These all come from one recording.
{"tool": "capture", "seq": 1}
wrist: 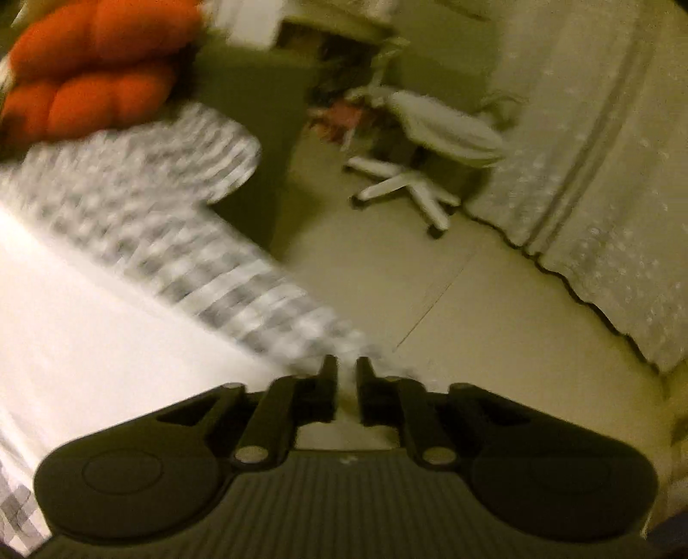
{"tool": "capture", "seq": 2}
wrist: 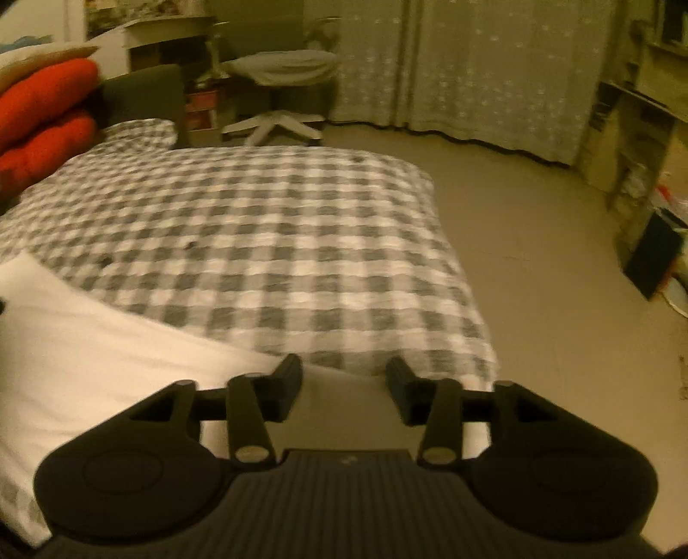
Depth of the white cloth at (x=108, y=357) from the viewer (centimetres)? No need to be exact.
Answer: 16 cm
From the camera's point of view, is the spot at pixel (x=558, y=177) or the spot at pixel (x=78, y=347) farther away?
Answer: the spot at pixel (x=558, y=177)
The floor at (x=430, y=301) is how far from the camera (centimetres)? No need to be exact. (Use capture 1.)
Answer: 92 cm
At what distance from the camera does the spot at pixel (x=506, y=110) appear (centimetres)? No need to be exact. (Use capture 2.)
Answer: 144 cm
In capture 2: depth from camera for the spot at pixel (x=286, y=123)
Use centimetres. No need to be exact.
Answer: 139 cm
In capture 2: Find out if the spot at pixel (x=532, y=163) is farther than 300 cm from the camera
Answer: no
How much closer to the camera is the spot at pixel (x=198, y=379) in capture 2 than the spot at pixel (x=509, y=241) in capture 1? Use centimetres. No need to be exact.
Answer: 129 cm
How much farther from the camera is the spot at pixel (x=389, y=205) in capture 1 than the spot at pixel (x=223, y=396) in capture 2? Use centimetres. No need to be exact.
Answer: 121 cm
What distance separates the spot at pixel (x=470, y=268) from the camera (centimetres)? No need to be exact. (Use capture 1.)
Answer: 115 cm
